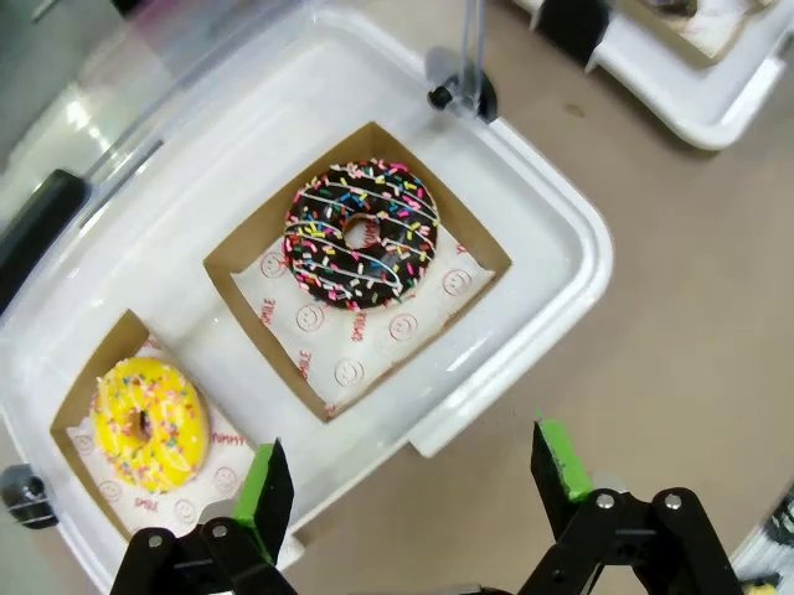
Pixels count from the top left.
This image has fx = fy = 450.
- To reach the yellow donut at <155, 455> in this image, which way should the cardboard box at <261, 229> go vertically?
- Down
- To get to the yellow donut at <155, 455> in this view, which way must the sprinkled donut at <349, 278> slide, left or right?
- Left
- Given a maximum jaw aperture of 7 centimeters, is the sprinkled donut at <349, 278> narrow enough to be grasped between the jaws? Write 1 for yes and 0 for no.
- 0
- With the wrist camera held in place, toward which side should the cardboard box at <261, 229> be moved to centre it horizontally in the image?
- Right
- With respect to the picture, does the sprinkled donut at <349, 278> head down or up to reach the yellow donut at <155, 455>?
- Down
